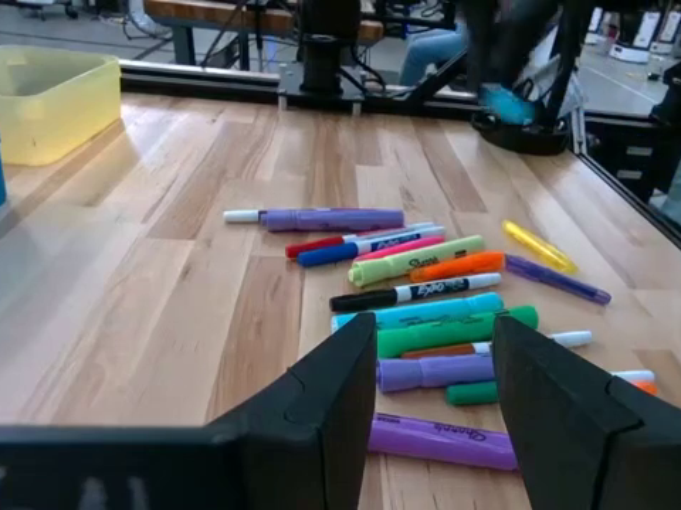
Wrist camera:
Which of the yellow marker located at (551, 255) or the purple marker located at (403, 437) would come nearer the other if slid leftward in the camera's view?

the yellow marker

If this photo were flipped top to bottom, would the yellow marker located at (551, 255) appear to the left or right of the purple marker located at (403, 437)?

right

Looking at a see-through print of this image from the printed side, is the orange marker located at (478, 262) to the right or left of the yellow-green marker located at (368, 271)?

right

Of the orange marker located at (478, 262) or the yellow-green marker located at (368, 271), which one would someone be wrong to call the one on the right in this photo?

the yellow-green marker

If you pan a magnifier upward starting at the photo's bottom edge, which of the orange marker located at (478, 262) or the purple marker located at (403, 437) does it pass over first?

the purple marker

